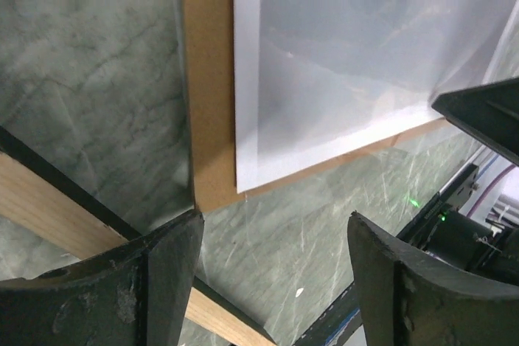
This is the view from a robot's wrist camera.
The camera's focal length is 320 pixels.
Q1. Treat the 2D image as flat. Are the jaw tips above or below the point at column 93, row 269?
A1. above

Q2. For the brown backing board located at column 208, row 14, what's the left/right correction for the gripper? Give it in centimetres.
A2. left: 2

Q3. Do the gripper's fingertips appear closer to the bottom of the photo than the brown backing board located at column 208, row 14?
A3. yes

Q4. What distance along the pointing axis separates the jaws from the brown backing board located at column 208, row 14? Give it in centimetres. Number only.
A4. 4

